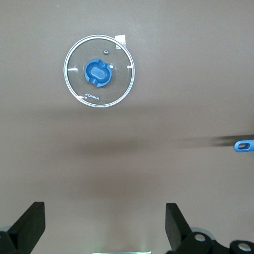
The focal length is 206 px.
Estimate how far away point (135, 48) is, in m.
0.485
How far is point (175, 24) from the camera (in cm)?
47.4
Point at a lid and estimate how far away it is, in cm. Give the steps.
Position in the image: (100, 79)
Endpoints: (74, 46), (124, 96)
Span in pixels = sqrt((124 - 74)^2 + (96 - 46)^2) = 71 px
Actual span: about 16.7 cm
Distance from the camera = focal length * actual span / span in pixels = 206 * 16.7 / 71 = 48.5 cm
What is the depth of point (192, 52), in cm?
49.4
